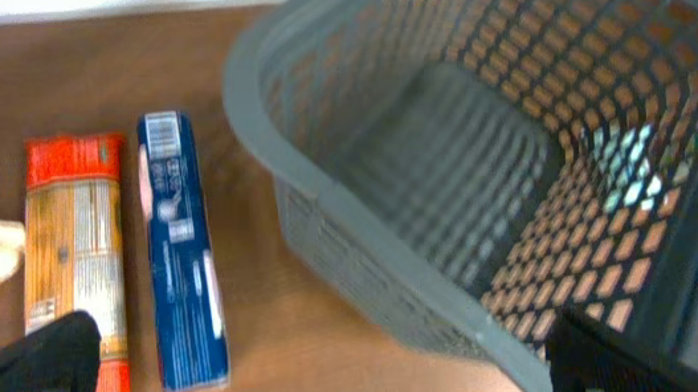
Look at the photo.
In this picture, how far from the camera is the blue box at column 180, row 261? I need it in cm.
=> 38.7 centimetres or so.
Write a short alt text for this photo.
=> Grey plastic basket beside packaged items on a brown surface
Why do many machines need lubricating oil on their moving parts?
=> Oil reduces friction between the parts, which limits wear and heat.
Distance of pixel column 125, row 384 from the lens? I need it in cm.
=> Somewhere near 38.6 centimetres.
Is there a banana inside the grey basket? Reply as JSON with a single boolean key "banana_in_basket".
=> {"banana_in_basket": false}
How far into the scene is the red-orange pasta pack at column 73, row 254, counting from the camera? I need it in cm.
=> Estimated at 40.9 centimetres.
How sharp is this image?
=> Rather soft and blurry
